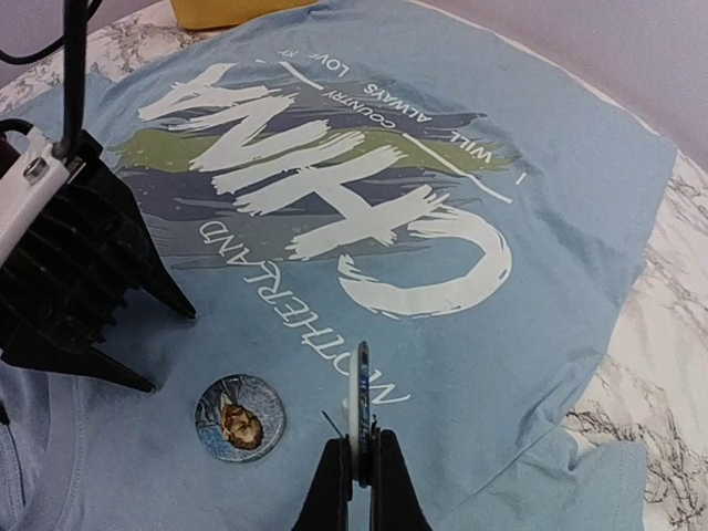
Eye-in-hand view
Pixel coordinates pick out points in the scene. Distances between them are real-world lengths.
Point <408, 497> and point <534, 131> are 32 centimeters apart.
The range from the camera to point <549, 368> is 18 centimeters.
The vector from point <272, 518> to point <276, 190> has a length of 19 centimeters.
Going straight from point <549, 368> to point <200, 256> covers 21 centimeters.
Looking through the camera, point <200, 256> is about 22 centimeters away.
